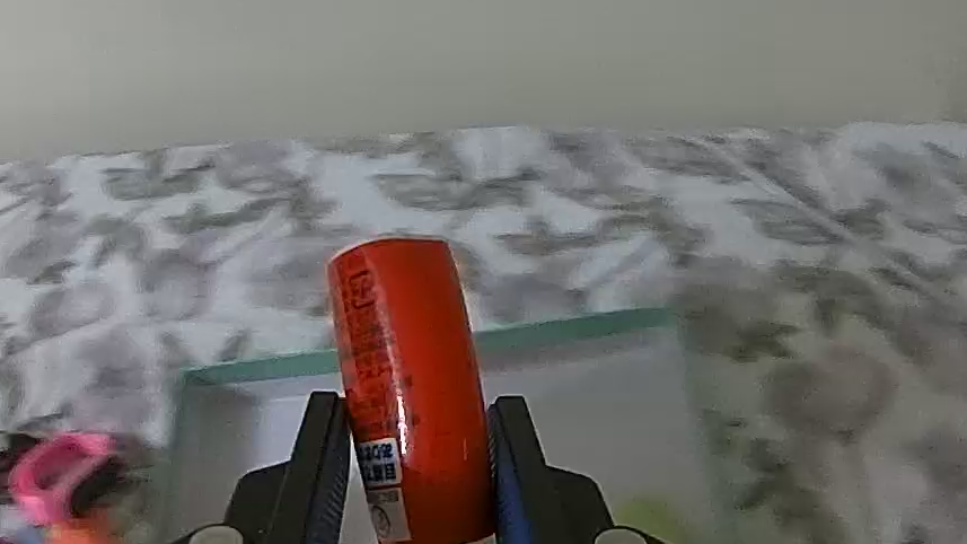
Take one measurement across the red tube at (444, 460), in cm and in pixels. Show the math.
Actual size ~ 2.2 cm
Edge pixels: (361, 477), (490, 452)
Size in the image = sqrt((490 - 361)**2 + (477 - 452)**2) = 131 px
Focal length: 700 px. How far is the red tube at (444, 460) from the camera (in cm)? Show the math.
Distance = focal length * actual size / size in the image = 700 * 2.2 / 131 = 11.8 cm
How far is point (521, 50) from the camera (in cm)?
41.0
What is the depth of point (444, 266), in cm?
11.7
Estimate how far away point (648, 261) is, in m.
0.342
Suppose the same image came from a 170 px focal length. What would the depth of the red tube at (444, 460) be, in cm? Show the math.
Distance = focal length * actual size / size in the image = 170 * 2.2 / 131 = 2.9 cm
